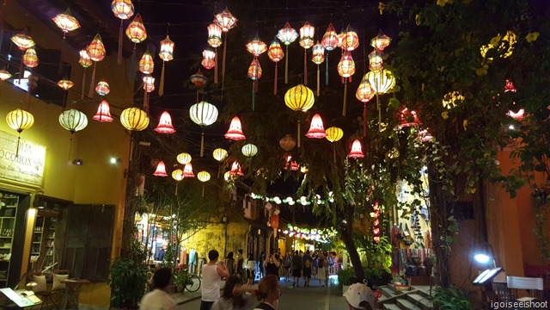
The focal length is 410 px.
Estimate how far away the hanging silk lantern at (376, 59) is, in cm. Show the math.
Edge pixels: (375, 49), (375, 70)
Physical size ≈ 39.1 cm
Size in the image = 70 - 49 = 21 px
Depth = focal length * physical size / size in the image = 410 * 39.1 / 21 = 763.4 cm
